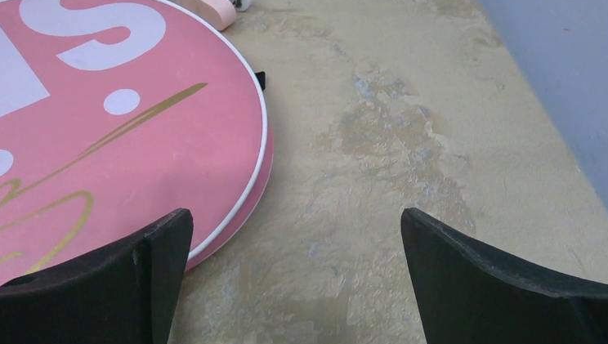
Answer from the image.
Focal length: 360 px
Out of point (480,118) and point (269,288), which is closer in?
Point (269,288).
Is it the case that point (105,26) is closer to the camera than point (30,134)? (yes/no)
no
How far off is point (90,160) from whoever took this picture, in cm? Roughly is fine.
Estimated at 19 cm.
